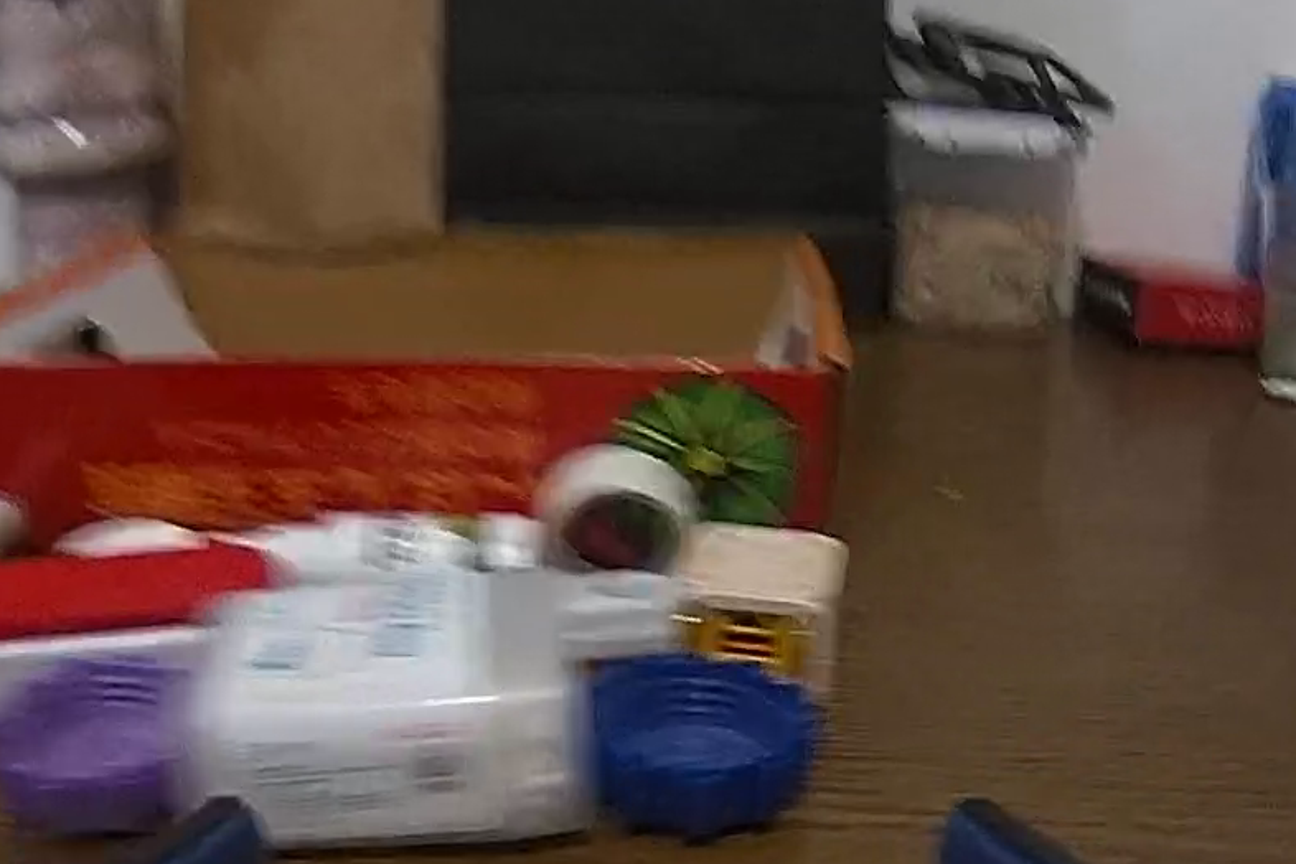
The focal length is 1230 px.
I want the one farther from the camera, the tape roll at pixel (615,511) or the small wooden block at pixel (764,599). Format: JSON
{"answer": "tape roll"}
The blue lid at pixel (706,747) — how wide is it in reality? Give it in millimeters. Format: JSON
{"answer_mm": 50}
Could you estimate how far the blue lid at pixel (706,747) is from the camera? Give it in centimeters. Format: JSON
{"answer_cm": 25.7}
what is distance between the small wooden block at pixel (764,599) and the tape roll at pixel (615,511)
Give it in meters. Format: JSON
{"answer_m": 0.067}
